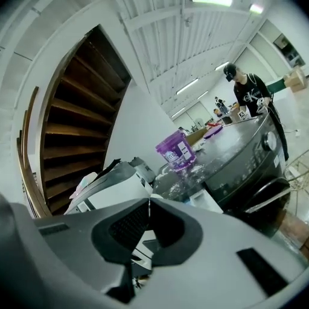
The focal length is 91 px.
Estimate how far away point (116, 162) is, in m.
0.718
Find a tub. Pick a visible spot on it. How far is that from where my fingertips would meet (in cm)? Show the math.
Where the fingertips would meet: pixel (143, 196), depth ≈ 10.7 cm
Tub: pixel (177, 151), depth ≈ 40.4 cm
Forward = object depth − fingertip depth = 40.4 − 10.7 = 29.7 cm
Right of the fingertips ≈ 13.7 cm
Down from the fingertips ≈ -6.3 cm
Straight-line distance = √(forward² + right² + down²) = √(29.7² + 13.7² + (-6.3)²) = 33.3 cm
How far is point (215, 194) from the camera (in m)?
0.221
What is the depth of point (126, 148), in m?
1.731
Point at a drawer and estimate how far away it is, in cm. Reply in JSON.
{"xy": [206, 197], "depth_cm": 22.7}
